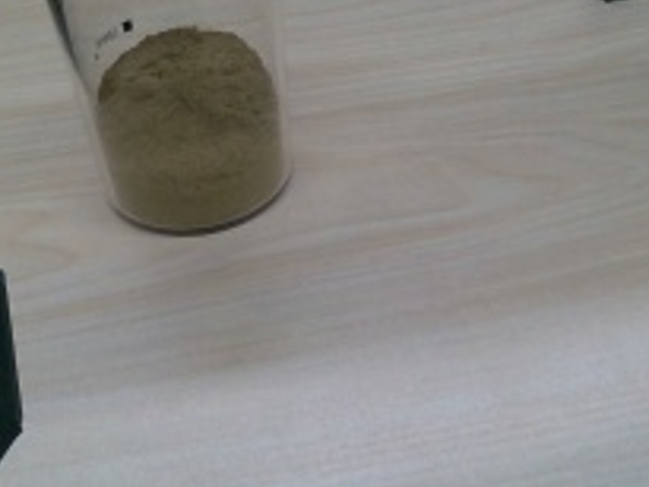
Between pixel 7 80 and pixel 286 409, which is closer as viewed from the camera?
pixel 286 409

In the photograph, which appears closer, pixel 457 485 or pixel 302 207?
pixel 457 485

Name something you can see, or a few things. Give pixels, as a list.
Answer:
- upright glass spice jar (169,55)

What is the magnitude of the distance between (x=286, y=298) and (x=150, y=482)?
64 mm

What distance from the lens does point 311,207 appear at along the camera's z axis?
0.750ft

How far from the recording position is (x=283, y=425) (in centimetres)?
17.2

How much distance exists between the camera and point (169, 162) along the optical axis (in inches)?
8.12

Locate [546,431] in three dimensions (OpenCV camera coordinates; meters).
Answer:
(0.053, 0.046, 0.169)

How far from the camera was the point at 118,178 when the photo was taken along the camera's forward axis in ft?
0.695

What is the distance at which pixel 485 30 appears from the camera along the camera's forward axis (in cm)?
31.0

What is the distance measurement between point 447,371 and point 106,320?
0.098 meters

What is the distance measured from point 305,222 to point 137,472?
94 mm

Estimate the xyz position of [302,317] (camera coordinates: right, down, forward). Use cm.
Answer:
(-0.7, 2.1, 19.6)

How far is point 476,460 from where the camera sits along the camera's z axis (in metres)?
0.165

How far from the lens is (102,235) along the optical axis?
221mm

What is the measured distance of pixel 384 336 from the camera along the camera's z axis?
0.191 metres

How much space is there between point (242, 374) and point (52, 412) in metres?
0.051

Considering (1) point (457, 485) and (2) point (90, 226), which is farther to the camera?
(2) point (90, 226)
